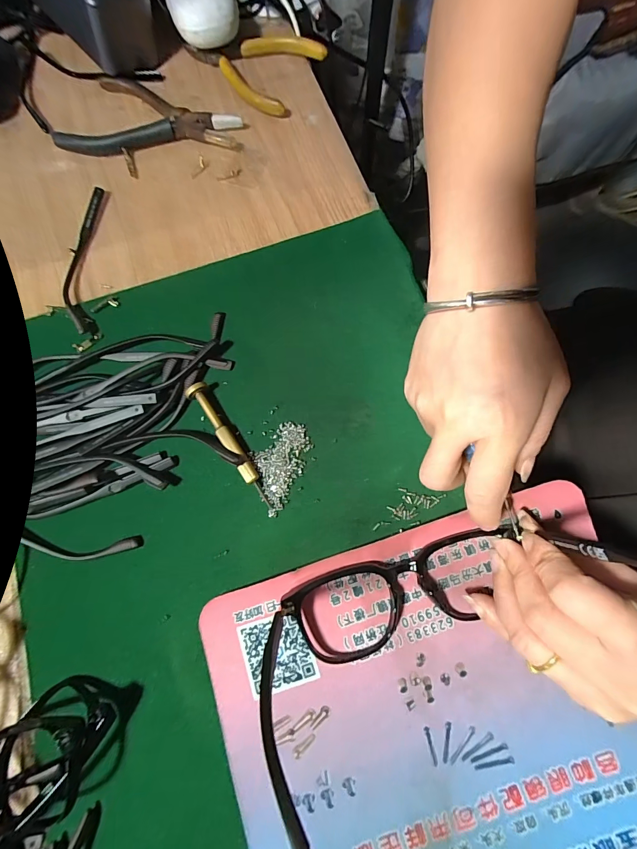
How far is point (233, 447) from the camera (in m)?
0.23
